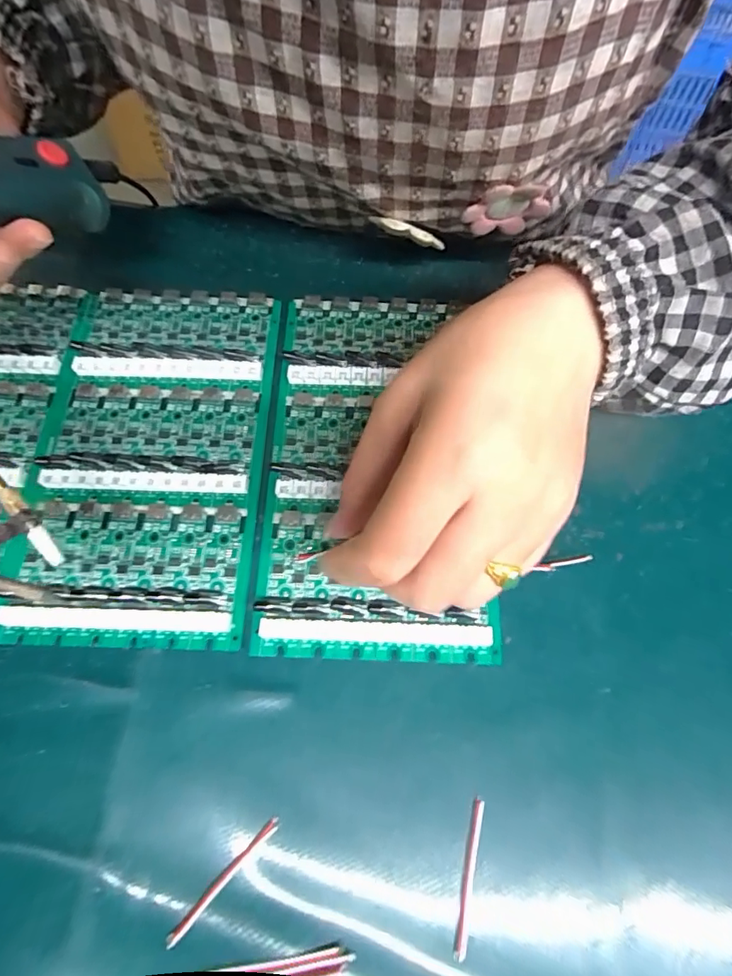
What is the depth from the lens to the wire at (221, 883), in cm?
17.6
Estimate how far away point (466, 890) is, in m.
0.17
